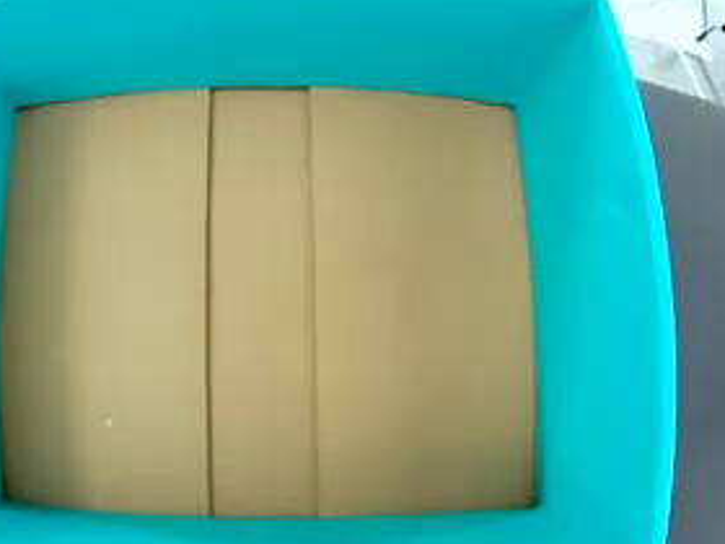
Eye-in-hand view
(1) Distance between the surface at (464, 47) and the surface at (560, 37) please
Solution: ~5.9 cm
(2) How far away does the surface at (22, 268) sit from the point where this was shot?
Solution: ~31.2 cm
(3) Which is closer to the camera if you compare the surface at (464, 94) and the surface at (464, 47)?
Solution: the surface at (464, 47)
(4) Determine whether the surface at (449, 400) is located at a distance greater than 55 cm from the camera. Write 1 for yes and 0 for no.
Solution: 0
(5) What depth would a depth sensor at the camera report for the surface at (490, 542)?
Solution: ~26.0 cm
